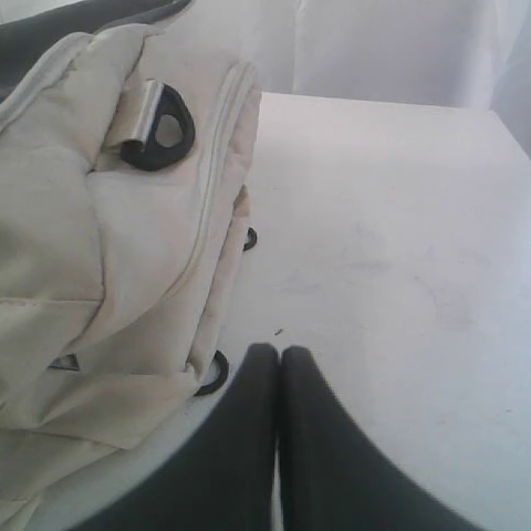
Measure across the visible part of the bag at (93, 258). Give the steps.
Real size ≈ 21.1 cm
Edges: (93, 35), (93, 460)
Size in pixels = 460 - 35 = 425 px
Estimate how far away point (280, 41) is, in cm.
72.8
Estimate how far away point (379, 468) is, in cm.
7.3
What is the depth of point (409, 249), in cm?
45.5
